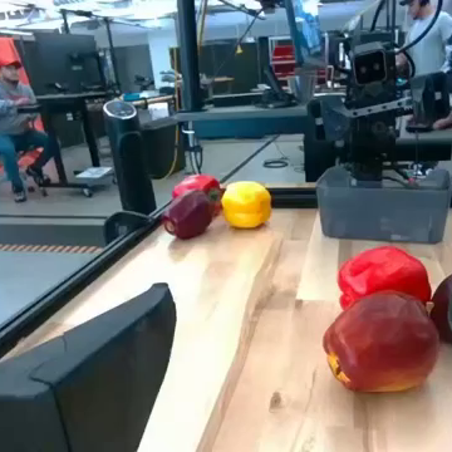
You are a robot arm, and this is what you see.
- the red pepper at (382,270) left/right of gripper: right
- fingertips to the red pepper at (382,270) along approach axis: 25.7 cm
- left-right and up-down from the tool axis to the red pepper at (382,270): right: 8.8 cm, down: 11.3 cm
